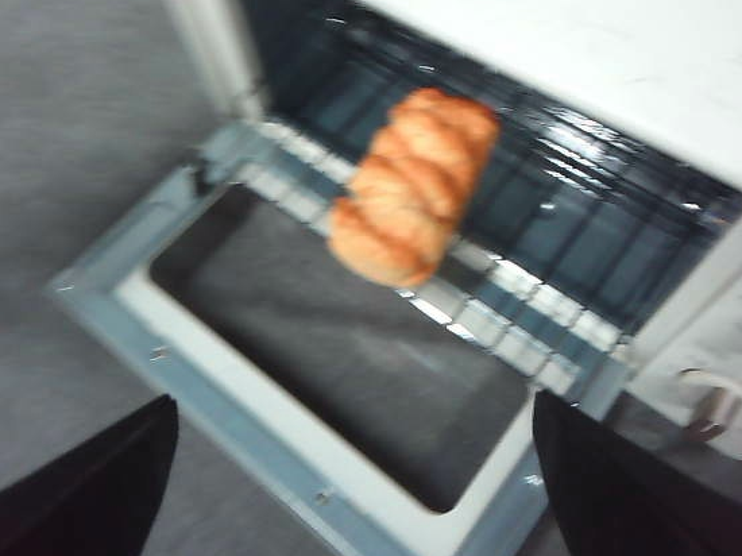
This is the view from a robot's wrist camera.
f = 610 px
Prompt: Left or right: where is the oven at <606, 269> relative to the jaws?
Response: right

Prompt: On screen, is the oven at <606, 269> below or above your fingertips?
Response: above

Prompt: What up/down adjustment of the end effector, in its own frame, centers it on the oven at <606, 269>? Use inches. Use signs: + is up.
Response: -2.4

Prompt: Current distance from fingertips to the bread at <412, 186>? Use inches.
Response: 6.7

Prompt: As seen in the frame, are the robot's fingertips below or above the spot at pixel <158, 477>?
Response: above

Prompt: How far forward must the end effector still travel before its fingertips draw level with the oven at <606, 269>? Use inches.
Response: 9.3

